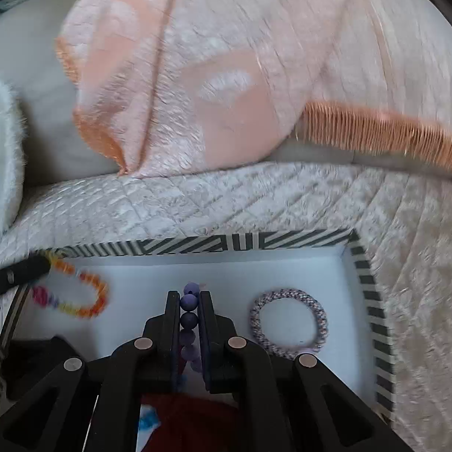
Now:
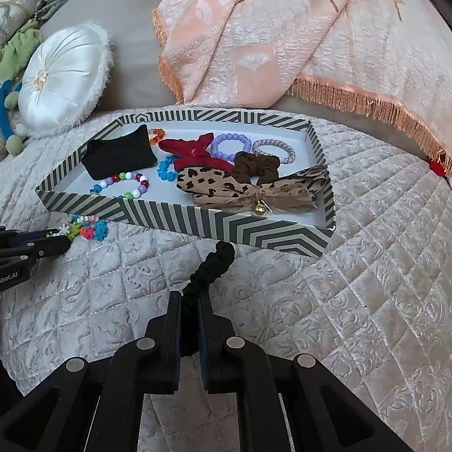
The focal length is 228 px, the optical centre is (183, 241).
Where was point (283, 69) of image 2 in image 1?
[282, 97]
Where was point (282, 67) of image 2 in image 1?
[280, 94]
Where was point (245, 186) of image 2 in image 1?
out of view
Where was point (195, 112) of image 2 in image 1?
[143, 243]
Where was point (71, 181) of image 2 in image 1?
hidden
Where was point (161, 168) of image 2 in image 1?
hidden
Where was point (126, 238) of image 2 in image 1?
out of view
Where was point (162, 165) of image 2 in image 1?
hidden
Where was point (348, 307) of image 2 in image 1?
out of view
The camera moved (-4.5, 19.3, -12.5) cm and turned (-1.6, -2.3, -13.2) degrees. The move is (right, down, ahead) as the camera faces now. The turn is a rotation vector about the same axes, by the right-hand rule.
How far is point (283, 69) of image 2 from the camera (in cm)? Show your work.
Match in image 1: (282, 97)
Lens distortion: too large to triangulate
Depth ≈ 30.3 cm
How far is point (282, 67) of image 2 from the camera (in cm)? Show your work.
Match in image 1: (280, 94)
Lens distortion: too large to triangulate
Depth ≈ 30.1 cm
